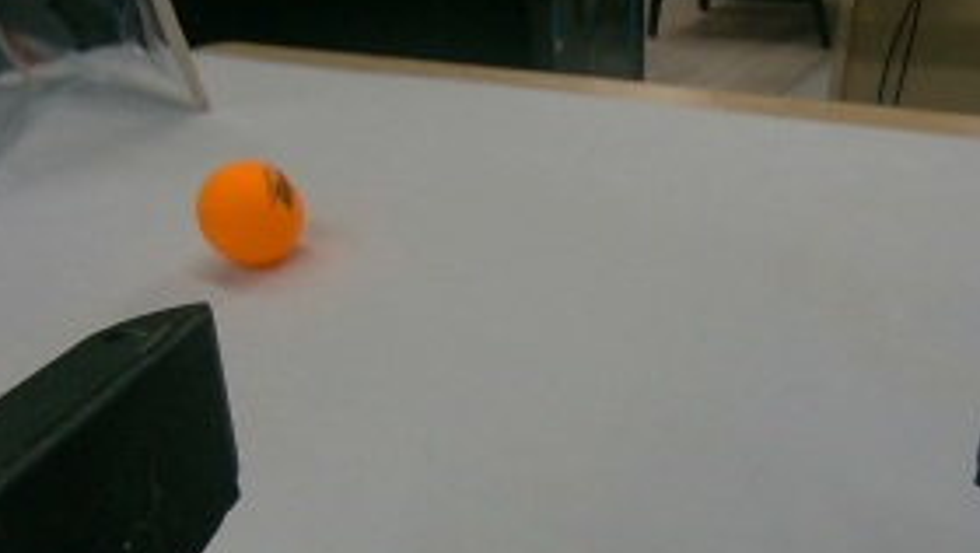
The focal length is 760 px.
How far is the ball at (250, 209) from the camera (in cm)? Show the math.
Physical size: about 4.2 cm
Opposite edges: (250, 159), (250, 267)
Size in pixels = 267 - 159 = 108 px
Distance = focal length * physical size / size in pixels = 760 * 4.2 / 108 = 29.6 cm
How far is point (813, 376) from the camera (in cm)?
22.5
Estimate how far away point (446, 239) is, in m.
0.32
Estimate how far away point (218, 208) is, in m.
0.29
